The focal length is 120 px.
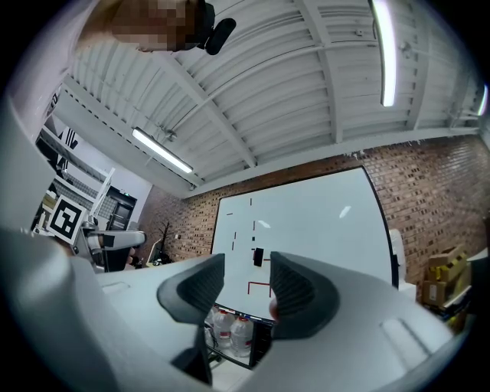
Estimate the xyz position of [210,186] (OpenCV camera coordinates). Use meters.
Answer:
(-0.813, -0.194, 2.611)

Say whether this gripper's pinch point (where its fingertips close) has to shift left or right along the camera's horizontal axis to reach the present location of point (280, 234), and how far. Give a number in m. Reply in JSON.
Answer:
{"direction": "right", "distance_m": 0.224}

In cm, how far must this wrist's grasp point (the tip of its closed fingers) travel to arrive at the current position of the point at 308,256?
61.7

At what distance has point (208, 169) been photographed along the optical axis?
102.00 inches

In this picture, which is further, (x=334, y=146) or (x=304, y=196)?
(x=334, y=146)

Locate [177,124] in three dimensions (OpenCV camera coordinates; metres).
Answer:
(-1.052, -1.102, 1.473)

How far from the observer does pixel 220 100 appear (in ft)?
4.24

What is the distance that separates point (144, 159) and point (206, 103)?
6.880ft

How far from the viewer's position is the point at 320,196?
2.130 feet

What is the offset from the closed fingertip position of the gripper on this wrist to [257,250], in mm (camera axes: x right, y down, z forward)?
(75, 289, 579)

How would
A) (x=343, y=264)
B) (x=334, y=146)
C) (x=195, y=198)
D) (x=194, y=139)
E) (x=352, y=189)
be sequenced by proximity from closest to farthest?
(x=343, y=264) → (x=352, y=189) → (x=334, y=146) → (x=194, y=139) → (x=195, y=198)

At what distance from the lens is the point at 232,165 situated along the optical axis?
245.1 cm

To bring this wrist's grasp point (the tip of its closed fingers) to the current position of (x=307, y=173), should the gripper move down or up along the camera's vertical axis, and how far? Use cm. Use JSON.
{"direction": "up", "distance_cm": 35.8}

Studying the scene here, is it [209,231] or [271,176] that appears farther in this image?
[209,231]

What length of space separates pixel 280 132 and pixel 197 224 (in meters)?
2.32

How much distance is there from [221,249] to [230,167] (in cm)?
197.3

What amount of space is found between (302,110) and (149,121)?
247.0 centimetres

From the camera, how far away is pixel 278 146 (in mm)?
1918

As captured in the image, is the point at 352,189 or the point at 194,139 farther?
the point at 194,139

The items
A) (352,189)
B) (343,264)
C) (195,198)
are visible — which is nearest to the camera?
(343,264)

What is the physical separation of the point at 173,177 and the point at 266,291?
3.10 meters

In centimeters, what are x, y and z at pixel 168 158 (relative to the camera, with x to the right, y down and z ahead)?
(-132.3, -63.7, 169.8)

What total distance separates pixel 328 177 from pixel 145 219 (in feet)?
22.63

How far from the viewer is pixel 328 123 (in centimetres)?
140.5

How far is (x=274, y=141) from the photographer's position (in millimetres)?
1833

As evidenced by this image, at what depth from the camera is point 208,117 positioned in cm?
151.7

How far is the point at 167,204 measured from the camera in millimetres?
3643
